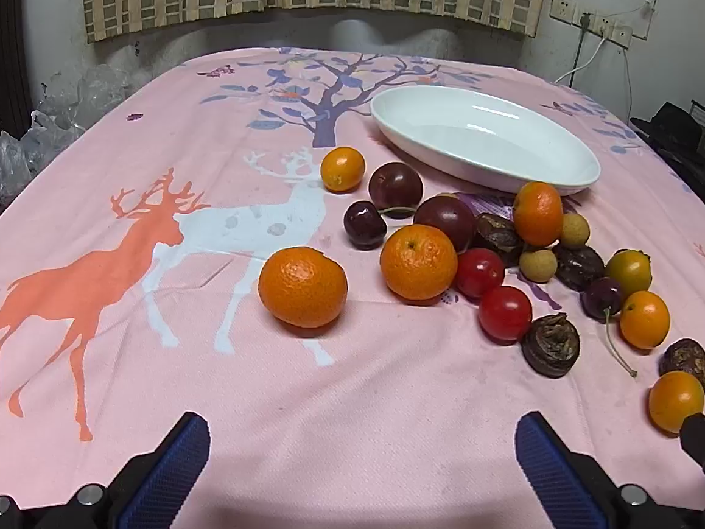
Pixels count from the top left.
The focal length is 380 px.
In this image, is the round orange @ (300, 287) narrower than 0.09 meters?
yes
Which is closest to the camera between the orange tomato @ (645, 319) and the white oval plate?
the orange tomato
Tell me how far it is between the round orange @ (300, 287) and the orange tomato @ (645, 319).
0.209 meters
